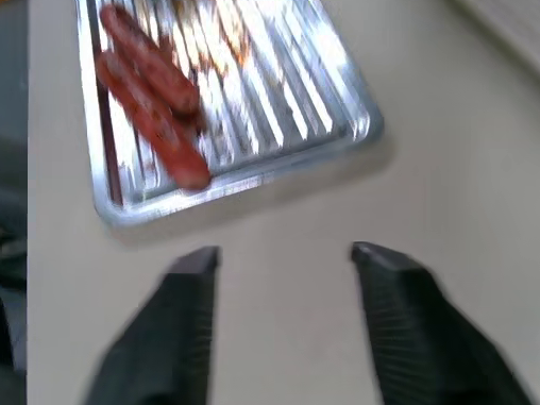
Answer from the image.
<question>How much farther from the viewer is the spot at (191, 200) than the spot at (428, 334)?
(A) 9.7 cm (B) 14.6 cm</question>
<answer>(B) 14.6 cm</answer>
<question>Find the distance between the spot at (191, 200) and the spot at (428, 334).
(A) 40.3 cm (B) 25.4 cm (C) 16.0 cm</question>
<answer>(C) 16.0 cm</answer>
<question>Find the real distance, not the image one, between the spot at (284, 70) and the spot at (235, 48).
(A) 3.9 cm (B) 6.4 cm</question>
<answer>(A) 3.9 cm</answer>
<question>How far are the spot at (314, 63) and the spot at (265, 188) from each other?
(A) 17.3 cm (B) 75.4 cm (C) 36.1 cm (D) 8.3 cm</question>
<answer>(D) 8.3 cm</answer>
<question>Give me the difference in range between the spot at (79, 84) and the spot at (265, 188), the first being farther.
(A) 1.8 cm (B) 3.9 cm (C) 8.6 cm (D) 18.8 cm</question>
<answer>(B) 3.9 cm</answer>
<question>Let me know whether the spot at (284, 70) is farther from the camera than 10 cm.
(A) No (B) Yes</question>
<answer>(B) Yes</answer>
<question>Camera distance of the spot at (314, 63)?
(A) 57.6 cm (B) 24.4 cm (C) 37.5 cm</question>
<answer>(B) 24.4 cm</answer>
